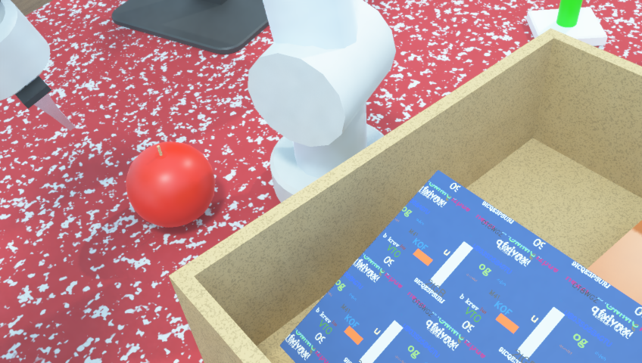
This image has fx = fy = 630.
Which is nearer to us in this shot, the surface at (263, 29) or the surface at (387, 306)?
=> Pretty sure it's the surface at (387, 306).
Farther one, the surface at (203, 159) or the surface at (504, 218)?
=> The surface at (203, 159) is further.
How far does the camera sit from the surface at (603, 293) in mm?
=> It's roughly 356 mm from the lens.
Depth to the surface at (425, 128), please. (in mm)
=> 491 mm from the camera.
What is the depth value of the surface at (291, 237) in mm?
=> Depth: 448 mm.
Between the surface at (603, 293) and the surface at (263, 29), how far is it in mm?
=> Around 589 mm, point to point.
